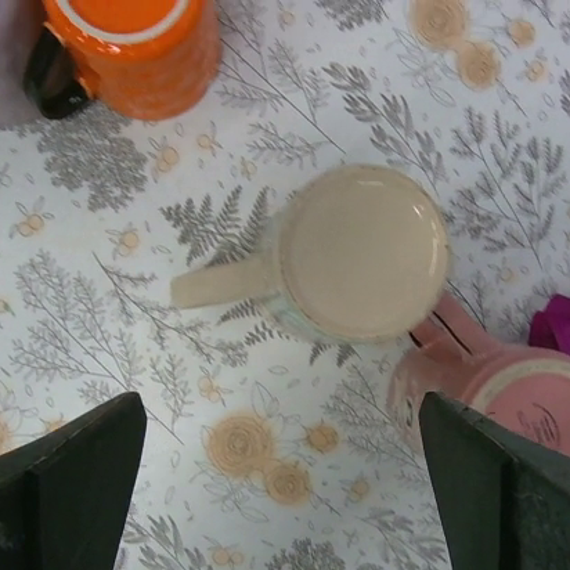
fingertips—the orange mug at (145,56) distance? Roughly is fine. Roughly 21cm.
